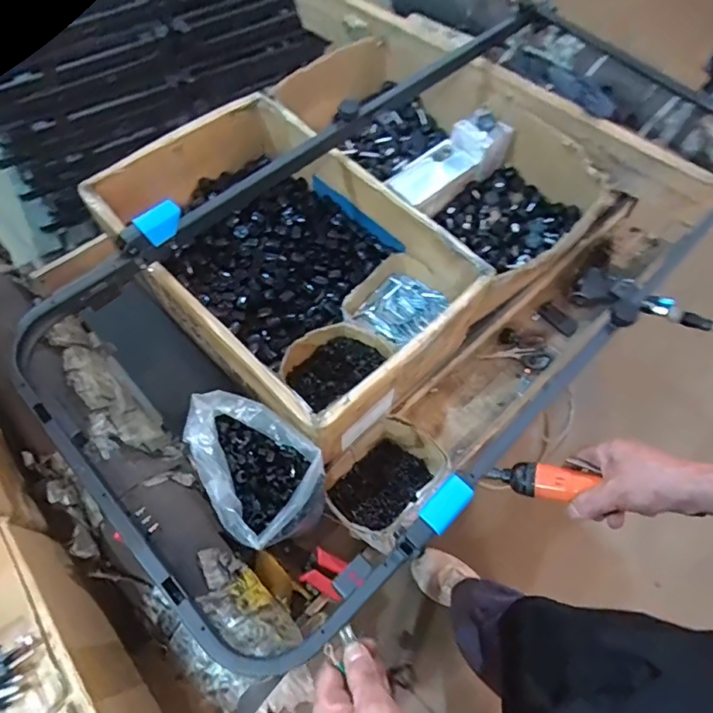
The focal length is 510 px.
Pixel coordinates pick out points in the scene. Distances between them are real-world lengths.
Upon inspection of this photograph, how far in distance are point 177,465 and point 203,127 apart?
1.794ft

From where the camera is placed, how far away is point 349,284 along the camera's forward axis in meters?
0.851

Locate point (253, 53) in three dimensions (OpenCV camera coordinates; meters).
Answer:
(-0.410, -1.199, 2.011)

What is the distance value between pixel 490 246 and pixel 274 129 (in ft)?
1.456

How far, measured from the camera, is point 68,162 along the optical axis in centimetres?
147.3

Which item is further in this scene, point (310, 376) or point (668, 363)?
point (668, 363)

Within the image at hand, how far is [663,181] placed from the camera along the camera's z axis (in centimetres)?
90.1

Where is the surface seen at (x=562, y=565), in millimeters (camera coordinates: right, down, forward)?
(546, 554, 1347)

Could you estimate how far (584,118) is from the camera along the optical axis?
0.900 meters

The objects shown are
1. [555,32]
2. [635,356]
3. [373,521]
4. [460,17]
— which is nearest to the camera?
[373,521]

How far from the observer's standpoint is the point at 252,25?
1.904 m

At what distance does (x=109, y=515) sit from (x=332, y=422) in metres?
0.249

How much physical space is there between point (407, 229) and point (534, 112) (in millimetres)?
364

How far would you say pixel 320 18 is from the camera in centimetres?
111.9

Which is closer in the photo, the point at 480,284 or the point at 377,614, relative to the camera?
the point at 480,284

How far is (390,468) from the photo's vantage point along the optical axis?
75.4cm

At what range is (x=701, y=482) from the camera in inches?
19.14

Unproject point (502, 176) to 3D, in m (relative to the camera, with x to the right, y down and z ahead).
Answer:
(0.297, -0.366, 1.032)

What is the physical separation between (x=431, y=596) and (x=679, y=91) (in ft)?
3.887

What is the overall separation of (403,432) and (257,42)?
6.119ft

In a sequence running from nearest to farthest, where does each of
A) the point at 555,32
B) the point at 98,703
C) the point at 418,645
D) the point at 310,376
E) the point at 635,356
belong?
the point at 98,703 → the point at 310,376 → the point at 555,32 → the point at 418,645 → the point at 635,356

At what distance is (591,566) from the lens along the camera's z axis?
133.8 cm

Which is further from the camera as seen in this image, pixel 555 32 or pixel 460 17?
pixel 460 17
